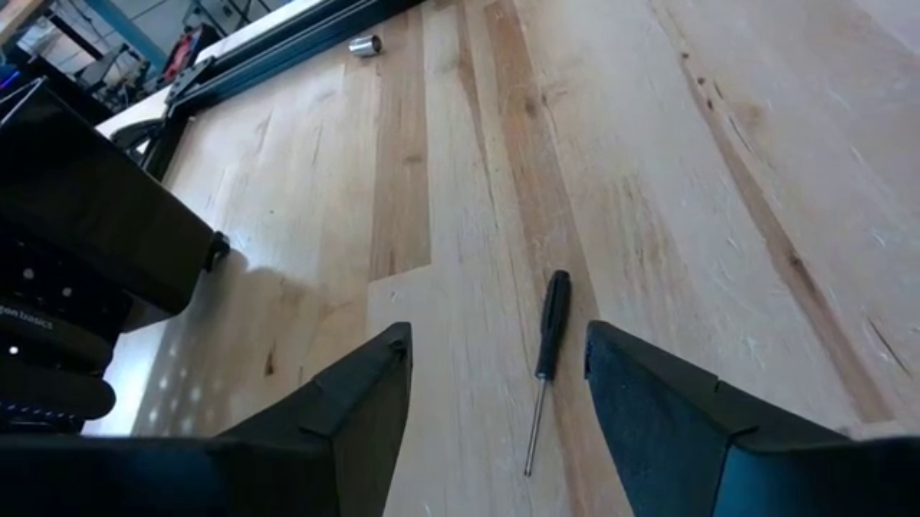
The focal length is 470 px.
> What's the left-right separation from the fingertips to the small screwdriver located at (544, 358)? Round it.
0.03 meters to the right
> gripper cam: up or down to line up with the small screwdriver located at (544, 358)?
down
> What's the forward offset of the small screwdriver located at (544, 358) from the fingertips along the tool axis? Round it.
0.09 meters
